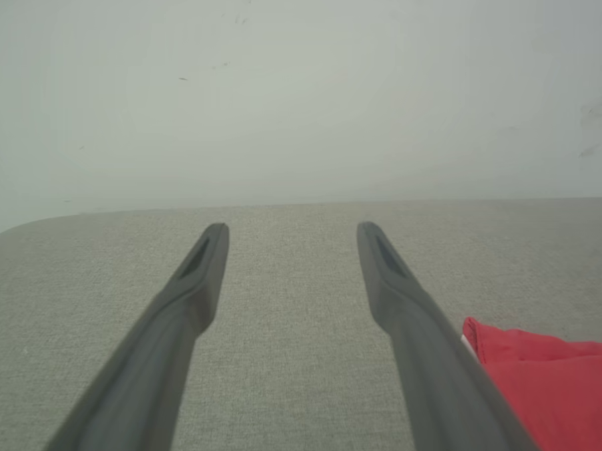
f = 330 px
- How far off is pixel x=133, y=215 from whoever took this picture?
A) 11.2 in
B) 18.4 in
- B)
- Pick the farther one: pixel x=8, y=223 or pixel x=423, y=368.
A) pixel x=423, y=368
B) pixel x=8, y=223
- B)
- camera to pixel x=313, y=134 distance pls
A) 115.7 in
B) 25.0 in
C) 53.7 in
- B)
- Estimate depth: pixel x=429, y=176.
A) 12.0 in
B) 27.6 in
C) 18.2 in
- B)
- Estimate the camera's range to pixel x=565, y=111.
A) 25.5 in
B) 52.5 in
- A)
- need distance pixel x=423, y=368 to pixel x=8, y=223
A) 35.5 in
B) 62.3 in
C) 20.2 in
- A)
